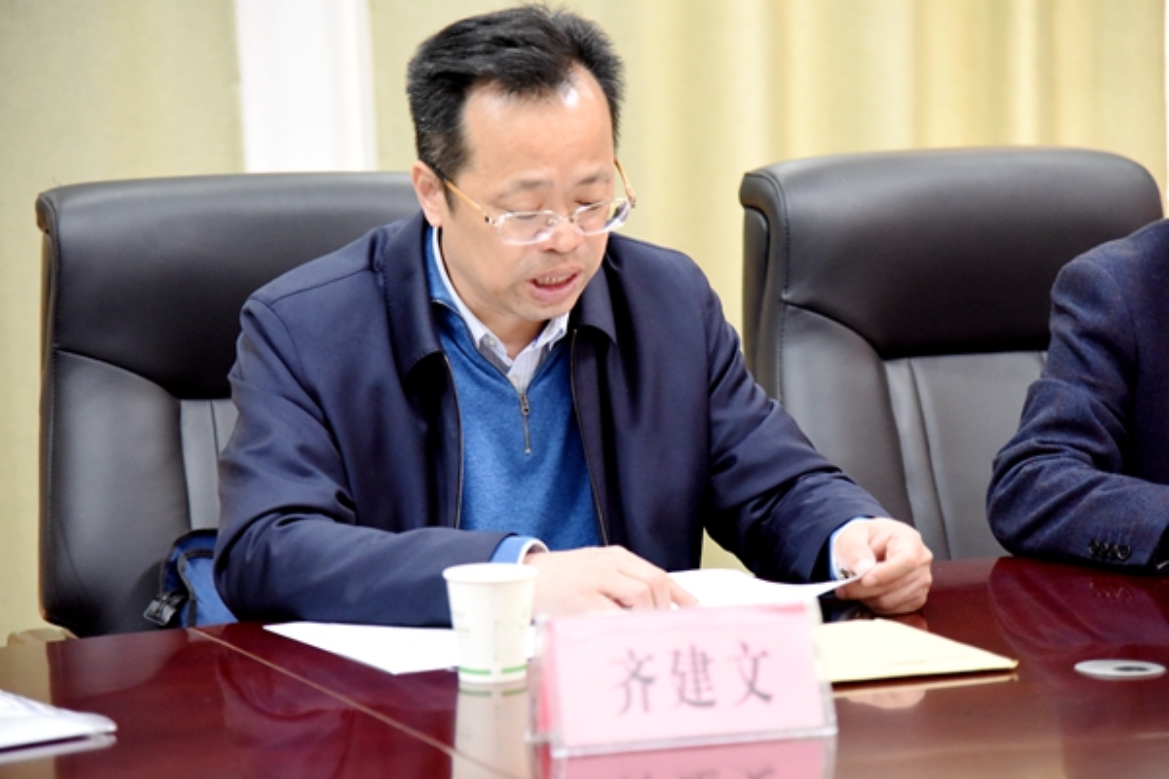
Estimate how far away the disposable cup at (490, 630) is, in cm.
278.0
